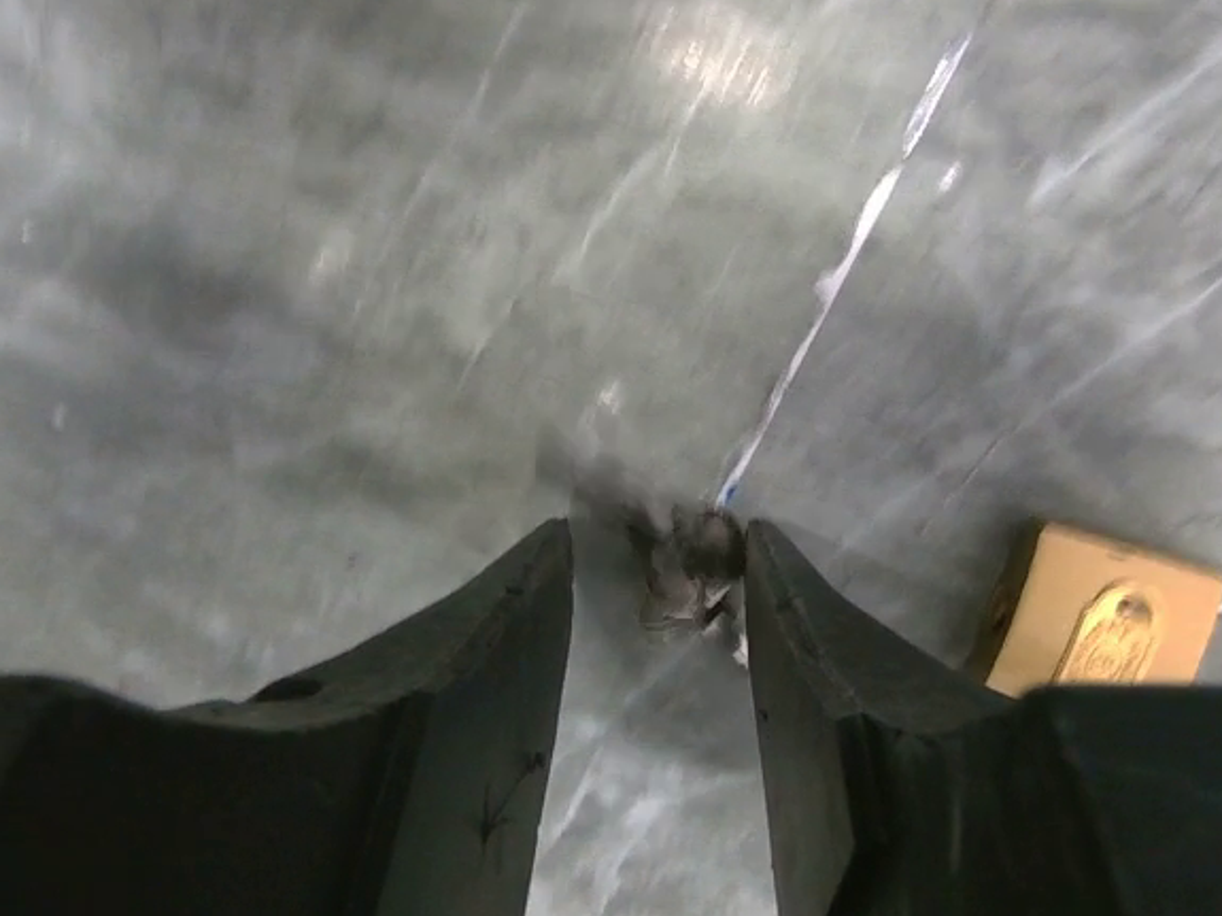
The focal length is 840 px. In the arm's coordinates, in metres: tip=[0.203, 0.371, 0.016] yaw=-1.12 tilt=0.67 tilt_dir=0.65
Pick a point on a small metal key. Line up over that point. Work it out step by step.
Small metal key: pixel (693, 564)
Going straight down, the gripper lands at: (661, 531)
Offset right in the picture ≈ 0.006 m
Offset up in the picture ≈ -0.006 m
Picture right, in the arm's axes = (cos(yaw), sin(yaw)) = (cos(-1.12), sin(-1.12)) = (0.436, -0.900)
Picture up, in the arm's axes = (-sin(yaw), cos(yaw)) = (0.900, 0.436)
Move = offset right * picture right + offset up * picture up = 0.006 * (0.436, -0.900) + (-0.006) * (0.900, 0.436) = (-0.003, -0.008) m
Goal = tip + move = (0.203, 0.371) + (-0.003, -0.008) = (0.200, 0.363) m
Distance to move = sqrt((-0.003)^2 + (-0.008)^2) = 0.009 m
Lined up already (within 0.02 m)? 0.009 < 0.02, so yes
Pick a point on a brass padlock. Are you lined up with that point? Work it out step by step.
Brass padlock: pixel (1101, 615)
Going straight down, the gripper lands at: (661, 531)
Offset right in the picture ≈ 0.074 m
Offset up in the picture ≈ -0.008 m
Picture right, in the arm's axes = (cos(yaw), sin(yaw)) = (cos(-1.12), sin(-1.12)) = (0.436, -0.900)
Picture up, in the arm's axes = (-sin(yaw), cos(yaw)) = (0.900, 0.436)
Move = offset right * picture right + offset up * picture up = 0.074 * (0.436, -0.900) + (-0.008) * (0.900, 0.436) = (0.025, -0.070) m
Goal = tip + move = (0.203, 0.371) + (0.025, -0.070) = (0.228, 0.301) m
Distance to move = sqrt(0.025^2 + (-0.070)^2) = 0.074 m
Lined up (within 0.02 m)? 0.074 >= 0.02, so no
